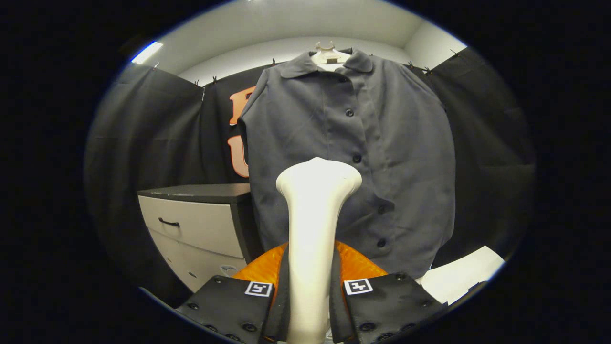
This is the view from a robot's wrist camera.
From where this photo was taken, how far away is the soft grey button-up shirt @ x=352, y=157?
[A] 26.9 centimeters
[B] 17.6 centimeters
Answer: [A] 26.9 centimeters
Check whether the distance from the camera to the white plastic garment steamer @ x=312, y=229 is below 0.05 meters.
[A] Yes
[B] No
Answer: [B] No
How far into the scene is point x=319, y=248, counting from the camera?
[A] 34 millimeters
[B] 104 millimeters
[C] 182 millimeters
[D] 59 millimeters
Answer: [B] 104 millimeters
